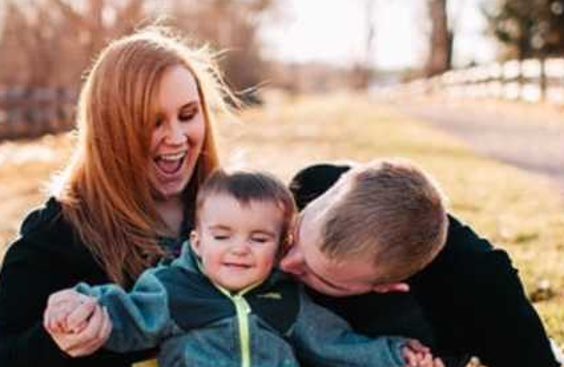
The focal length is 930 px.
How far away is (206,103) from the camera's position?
2.87 meters

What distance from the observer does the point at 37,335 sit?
7.17ft

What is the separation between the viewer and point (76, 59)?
26126mm

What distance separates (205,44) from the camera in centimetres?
329

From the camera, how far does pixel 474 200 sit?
23.8 ft

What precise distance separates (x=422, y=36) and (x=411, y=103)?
60.3 ft

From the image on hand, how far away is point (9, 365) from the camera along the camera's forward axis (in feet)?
7.26

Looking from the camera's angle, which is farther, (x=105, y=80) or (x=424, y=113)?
(x=424, y=113)

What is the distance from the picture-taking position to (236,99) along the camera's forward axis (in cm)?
335

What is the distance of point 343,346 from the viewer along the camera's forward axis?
233cm

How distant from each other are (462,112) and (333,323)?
60.4ft

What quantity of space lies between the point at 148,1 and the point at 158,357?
13249 millimetres

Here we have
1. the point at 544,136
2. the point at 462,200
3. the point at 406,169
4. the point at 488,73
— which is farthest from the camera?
the point at 488,73

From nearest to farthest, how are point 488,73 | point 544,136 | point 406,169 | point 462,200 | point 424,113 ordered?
point 406,169 < point 462,200 < point 544,136 < point 424,113 < point 488,73

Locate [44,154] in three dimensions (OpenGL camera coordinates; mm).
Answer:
(-3817, 459, -14860)

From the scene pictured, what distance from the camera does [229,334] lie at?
90.0 inches

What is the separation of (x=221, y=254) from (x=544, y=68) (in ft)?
61.0

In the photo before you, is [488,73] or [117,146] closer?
[117,146]

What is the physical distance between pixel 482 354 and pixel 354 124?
603 inches

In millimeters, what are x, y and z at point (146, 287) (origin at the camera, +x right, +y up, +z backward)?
(-342, -265, -2336)

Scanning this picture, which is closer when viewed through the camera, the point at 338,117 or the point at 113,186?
the point at 113,186

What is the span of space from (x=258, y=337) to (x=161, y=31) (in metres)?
1.33

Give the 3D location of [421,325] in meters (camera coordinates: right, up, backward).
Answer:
(0.36, -0.37, -2.40)
